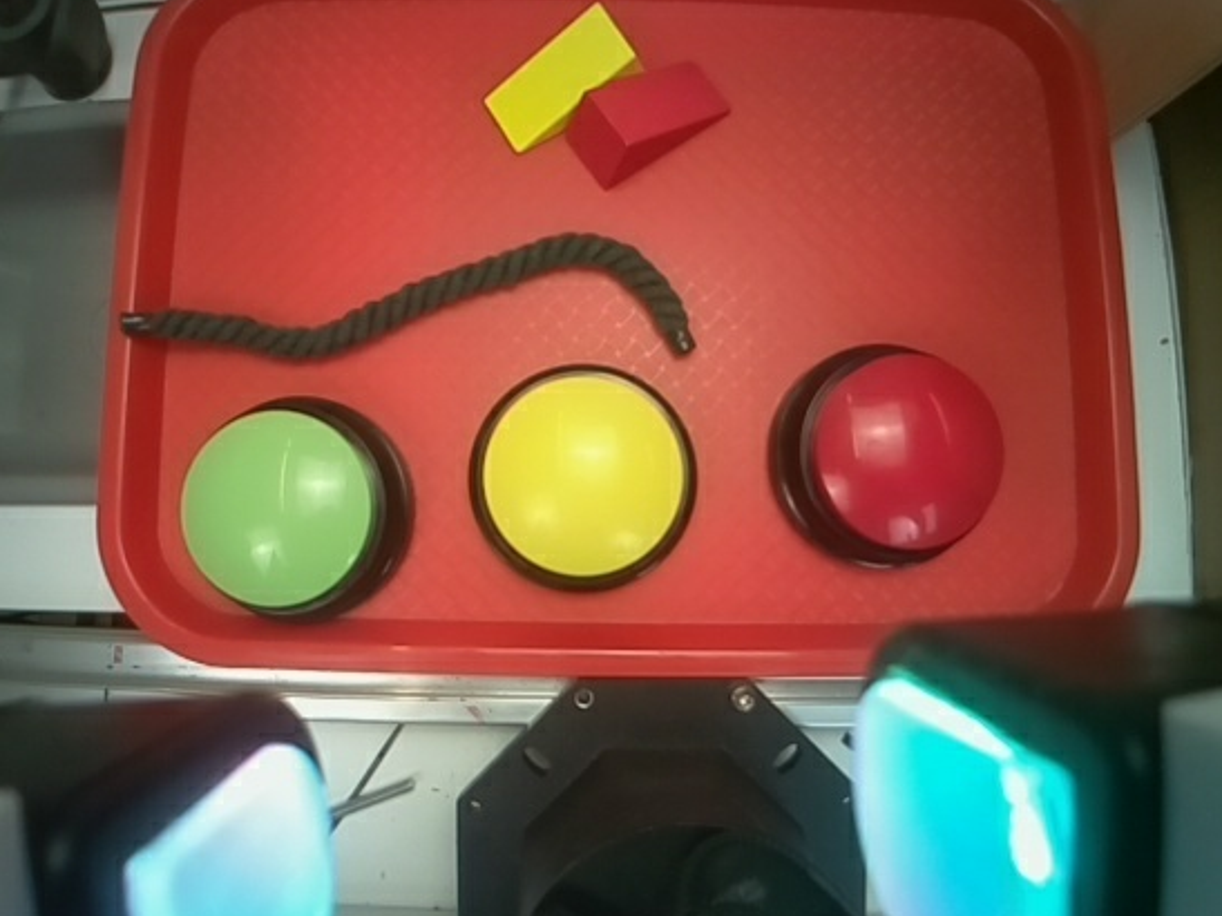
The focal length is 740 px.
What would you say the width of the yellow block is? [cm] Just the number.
2.8

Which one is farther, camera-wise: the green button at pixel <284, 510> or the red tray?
red tray

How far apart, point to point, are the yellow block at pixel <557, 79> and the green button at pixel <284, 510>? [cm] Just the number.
20.1

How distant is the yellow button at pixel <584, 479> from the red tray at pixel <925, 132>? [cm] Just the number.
21.6

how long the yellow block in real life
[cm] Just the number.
6.3

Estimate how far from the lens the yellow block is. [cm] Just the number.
29.5

